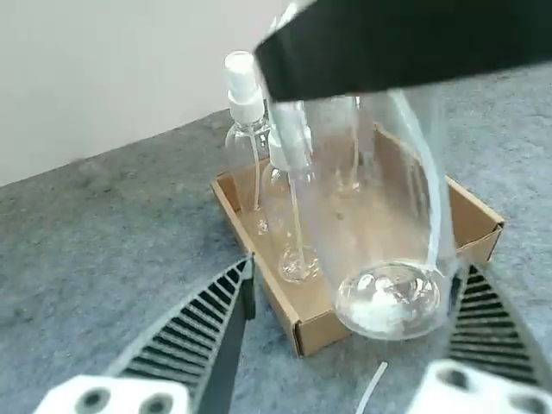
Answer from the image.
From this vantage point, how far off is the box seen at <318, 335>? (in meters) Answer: roughly 0.226 m
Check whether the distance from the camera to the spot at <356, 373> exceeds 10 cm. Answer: yep
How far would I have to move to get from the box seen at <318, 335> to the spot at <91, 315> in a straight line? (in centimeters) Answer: roughly 16.6 cm
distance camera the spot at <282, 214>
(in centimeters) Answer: roughly 24.3 cm
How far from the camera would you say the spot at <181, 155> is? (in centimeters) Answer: roughly 41.8 cm
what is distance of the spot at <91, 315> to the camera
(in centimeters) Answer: roughly 28.1 cm
